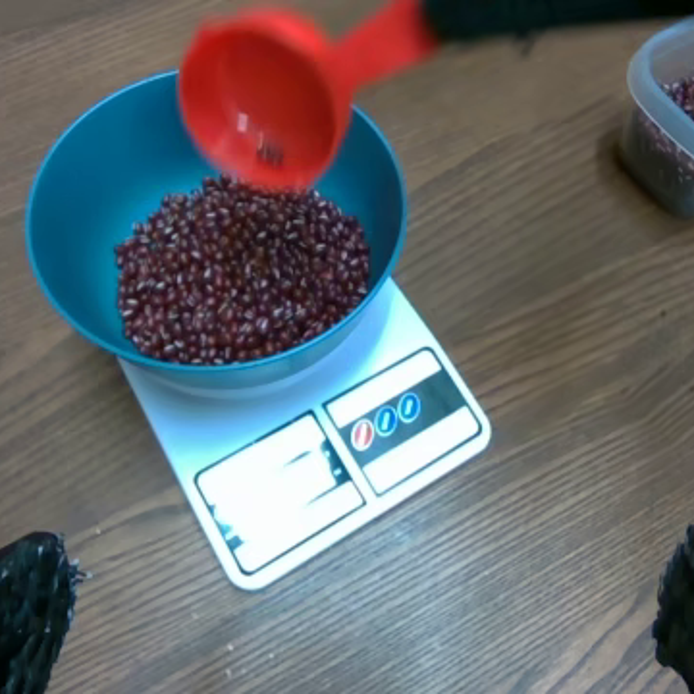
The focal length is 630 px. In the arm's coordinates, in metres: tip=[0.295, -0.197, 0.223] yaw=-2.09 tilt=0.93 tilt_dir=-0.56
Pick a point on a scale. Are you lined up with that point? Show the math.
Scale: at (336, 453)
Spot straight below the gripper: (343, 637)
Offset right in the picture: about -0.007 m
Offset up in the picture: about 0.085 m
Picture right, in the arm's axes = (cos(yaw), sin(yaw)) = (cos(-2.09), sin(-2.09)) = (-0.496, -0.868)
Picture up, in the arm's axes = (-sin(yaw), cos(yaw)) = (0.868, -0.496)
Move = offset right * picture right + offset up * picture up = -0.007 * (-0.496, -0.868) + 0.085 * (0.868, -0.496) = (0.077, -0.036) m
Target = tip + move = (0.295, -0.197) + (0.077, -0.036) = (0.372, -0.233) m
Length of the move = sqrt(0.077^2 + (-0.036)^2) = 0.085 m
Lined up (within 0.02 m)? 0.085 >= 0.02, so no
